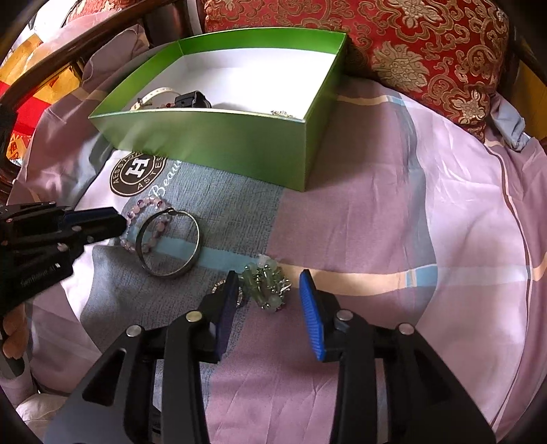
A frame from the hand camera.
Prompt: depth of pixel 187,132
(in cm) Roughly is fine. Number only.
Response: 14

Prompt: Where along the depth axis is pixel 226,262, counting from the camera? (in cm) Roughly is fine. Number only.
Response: 15

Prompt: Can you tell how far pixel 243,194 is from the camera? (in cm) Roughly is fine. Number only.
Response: 17

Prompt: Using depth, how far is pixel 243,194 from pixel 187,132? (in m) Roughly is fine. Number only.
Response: 0.07

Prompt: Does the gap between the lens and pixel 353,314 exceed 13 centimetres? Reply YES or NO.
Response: NO

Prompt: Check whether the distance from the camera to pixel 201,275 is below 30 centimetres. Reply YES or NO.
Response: YES

